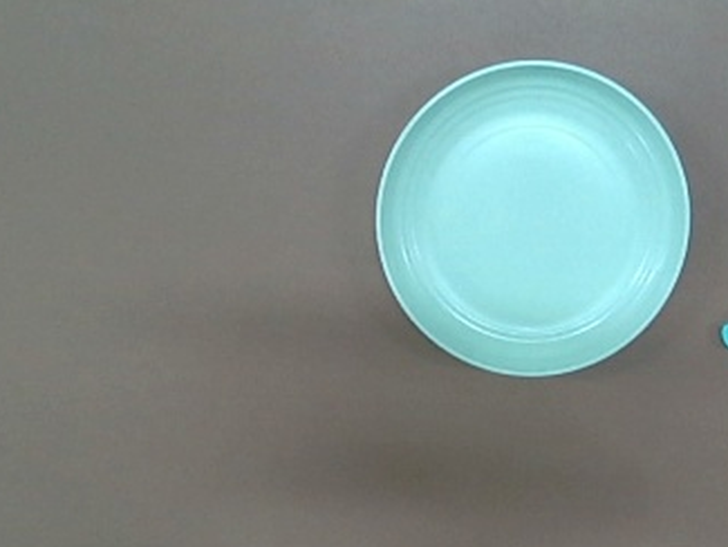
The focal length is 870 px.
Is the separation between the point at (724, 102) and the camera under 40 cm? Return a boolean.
False

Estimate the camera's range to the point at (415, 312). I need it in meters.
0.569 m, roughly.

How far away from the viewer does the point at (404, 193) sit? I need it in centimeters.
The camera is 56.4 cm from the point at (404, 193).

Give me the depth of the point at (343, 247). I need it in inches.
23.3 in, roughly.

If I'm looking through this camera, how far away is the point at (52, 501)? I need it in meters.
Maybe 0.664 m.

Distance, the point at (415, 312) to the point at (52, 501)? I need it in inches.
Straight line: 12.5 in.

